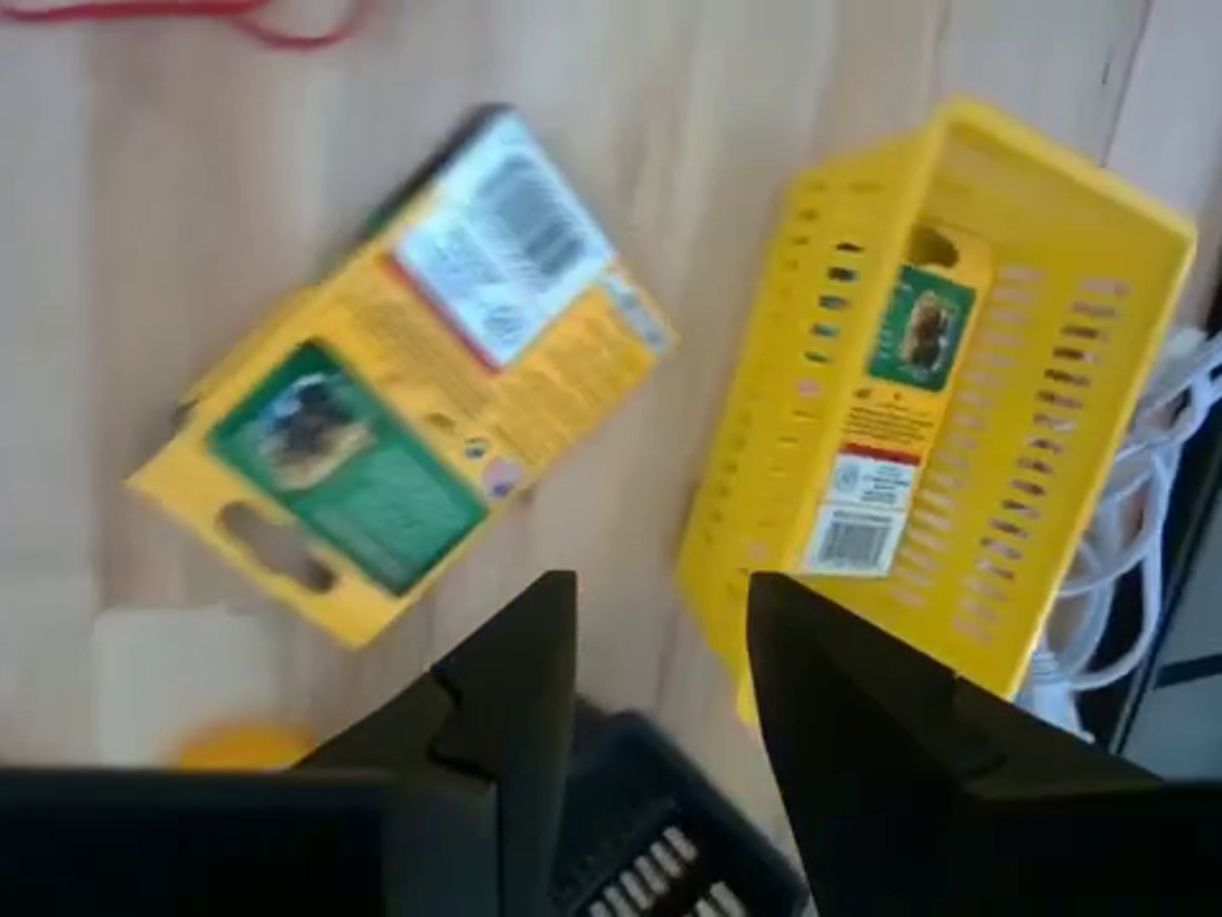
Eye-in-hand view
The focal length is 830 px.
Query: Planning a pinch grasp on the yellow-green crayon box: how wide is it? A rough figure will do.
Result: approx. 7 cm
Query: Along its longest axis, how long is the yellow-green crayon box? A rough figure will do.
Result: approx. 11 cm
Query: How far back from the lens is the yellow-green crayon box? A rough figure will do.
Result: approx. 19 cm
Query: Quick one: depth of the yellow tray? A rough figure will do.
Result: approx. 23 cm
